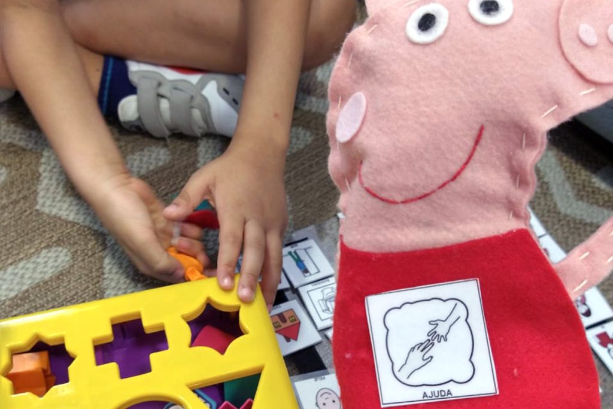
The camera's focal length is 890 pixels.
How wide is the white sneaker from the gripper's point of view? 0.065m
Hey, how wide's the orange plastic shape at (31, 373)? 0.035m
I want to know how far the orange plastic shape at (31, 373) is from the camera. 0.689m
